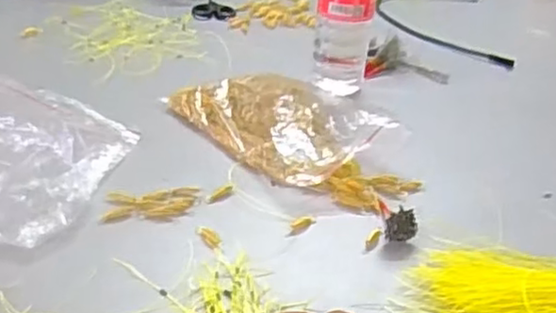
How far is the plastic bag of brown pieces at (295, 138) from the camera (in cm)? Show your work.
Edge pixels: (166, 101), (396, 126)
Real size: about 22.0 cm
Apparent size = sqrt((396 - 166)^2 + (126 - 101)^2) = 231 px
Focal length: about 660 px
Depth = focal length * real size / apparent size = 660 * 22.0 / 231 = 62.9 cm
